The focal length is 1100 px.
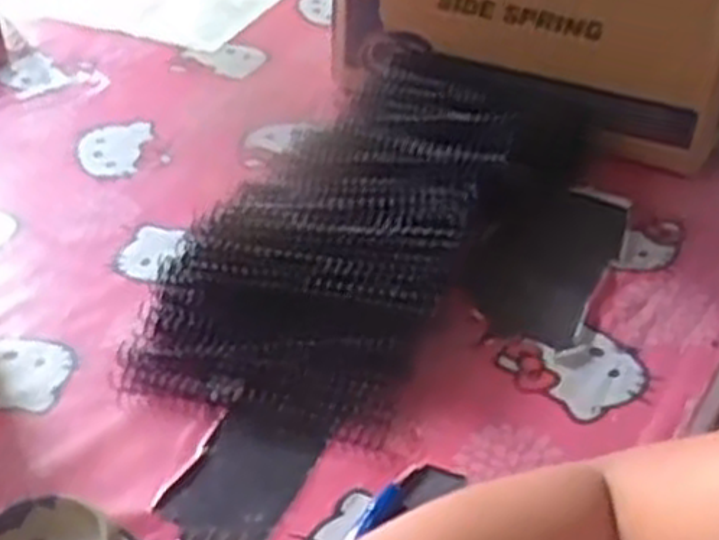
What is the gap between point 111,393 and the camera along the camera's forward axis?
23.86 inches

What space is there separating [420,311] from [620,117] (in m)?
0.27

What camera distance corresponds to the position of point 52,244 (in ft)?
2.35

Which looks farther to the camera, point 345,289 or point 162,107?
point 162,107

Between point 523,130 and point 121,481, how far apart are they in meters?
0.39

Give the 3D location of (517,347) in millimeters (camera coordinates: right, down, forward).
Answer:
(93, 46, 652)

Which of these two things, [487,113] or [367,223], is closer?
[367,223]

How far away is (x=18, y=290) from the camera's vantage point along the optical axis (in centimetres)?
68.4

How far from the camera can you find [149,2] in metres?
1.15

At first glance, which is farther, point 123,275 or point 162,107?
point 162,107

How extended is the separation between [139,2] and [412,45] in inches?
15.86

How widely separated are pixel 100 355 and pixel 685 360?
1.119ft

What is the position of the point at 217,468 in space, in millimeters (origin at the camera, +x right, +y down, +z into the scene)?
(-73, 102, 555)

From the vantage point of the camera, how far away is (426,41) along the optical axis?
861 mm

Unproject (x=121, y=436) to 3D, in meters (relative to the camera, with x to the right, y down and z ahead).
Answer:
(-0.129, 0.090, 0.584)

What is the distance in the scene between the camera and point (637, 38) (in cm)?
83.9

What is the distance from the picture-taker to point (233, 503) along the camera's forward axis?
53.7 centimetres

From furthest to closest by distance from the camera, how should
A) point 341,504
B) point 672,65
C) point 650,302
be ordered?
point 672,65 → point 650,302 → point 341,504

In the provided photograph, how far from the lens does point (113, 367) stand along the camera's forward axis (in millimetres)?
618

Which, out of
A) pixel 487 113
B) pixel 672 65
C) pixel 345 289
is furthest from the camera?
pixel 672 65

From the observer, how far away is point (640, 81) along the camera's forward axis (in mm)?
893

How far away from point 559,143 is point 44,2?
0.57 metres

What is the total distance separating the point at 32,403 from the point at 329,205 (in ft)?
0.75
